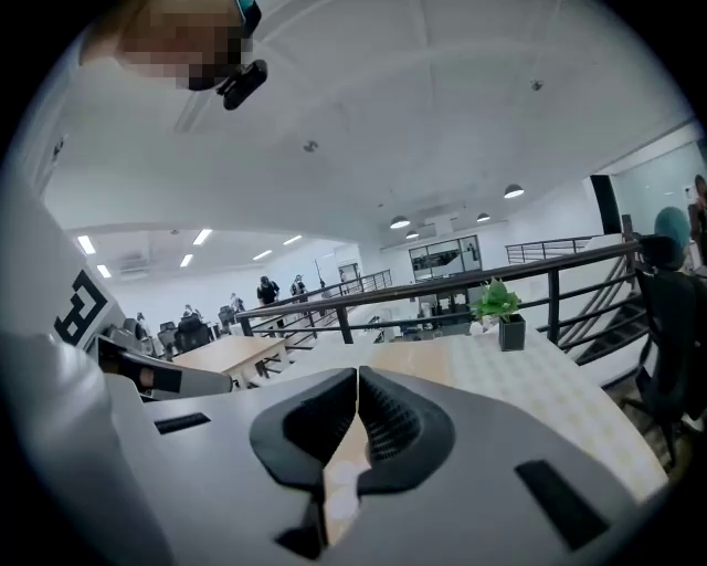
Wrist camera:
[request] Between the spot at x=222, y=387 and the spot at x=477, y=387, what's closest to the camera? Answer in JSON.
[reply] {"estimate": "spot at x=222, y=387"}
[request] Depth reading at the spot at x=483, y=388? (in cm) Answer in JSON.
[reply] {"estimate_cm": 40.2}
[request] How far do you reckon the spot at x=477, y=387 is from the spot at x=222, y=387? (in cm) Answer in JSON.
[reply] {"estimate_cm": 64.3}
